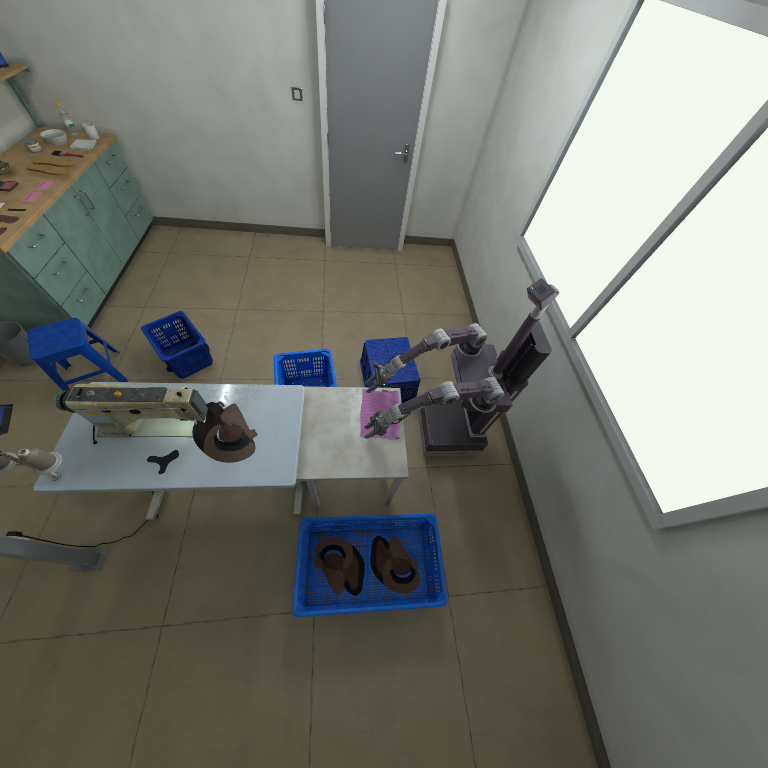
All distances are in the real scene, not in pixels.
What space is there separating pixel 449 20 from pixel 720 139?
7.790 feet

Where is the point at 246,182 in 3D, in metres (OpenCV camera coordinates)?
(-1.407, -2.062, 3.259)

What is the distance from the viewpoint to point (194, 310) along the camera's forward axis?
2.948 metres

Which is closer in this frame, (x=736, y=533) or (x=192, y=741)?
(x=736, y=533)

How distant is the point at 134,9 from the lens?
89.66 inches

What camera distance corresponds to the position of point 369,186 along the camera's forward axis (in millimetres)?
3201

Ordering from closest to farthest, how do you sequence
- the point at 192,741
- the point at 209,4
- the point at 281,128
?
the point at 192,741 < the point at 209,4 < the point at 281,128

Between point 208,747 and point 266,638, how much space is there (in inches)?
17.35

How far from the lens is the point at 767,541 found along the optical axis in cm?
98.9

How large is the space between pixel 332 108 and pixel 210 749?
421.1 centimetres

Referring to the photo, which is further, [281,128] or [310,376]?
[281,128]

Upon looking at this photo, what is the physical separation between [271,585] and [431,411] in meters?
1.490

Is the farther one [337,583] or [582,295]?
[337,583]

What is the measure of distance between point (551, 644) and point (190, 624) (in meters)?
2.047

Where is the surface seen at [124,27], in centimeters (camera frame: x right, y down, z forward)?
(-191.1, -262.5, 234.5)

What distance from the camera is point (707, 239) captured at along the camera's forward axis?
116.3 centimetres

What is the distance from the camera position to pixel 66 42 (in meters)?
2.392

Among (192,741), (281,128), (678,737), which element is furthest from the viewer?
(281,128)

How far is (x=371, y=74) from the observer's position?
251.0cm

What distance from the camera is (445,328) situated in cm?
318.9

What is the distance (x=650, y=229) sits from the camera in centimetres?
138.2

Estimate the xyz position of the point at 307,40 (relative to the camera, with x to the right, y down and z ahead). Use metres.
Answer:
(-0.588, -2.642, 2.450)

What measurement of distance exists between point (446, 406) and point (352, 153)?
8.176 ft
